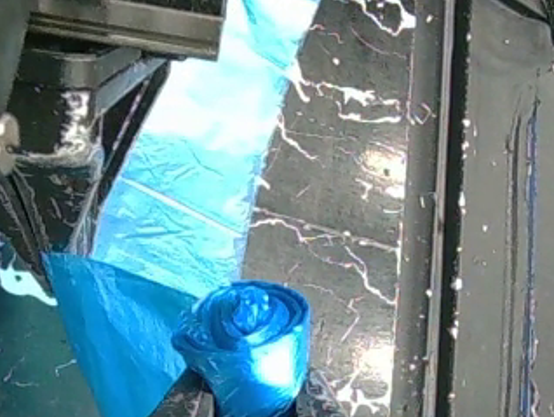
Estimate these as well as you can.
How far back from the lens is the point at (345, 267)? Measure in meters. Around 0.352 m.
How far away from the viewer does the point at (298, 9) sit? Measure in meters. Somewhere near 0.370 m.
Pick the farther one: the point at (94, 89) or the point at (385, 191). The point at (385, 191) lies farther out.
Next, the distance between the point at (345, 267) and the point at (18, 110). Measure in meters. About 0.262 m.
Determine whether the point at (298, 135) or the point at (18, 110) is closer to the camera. Going with the point at (18, 110).
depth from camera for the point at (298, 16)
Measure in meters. The point at (298, 16) sits about 0.369 m away.
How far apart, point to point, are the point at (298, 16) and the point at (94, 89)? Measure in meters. Best guess: 0.278 m.
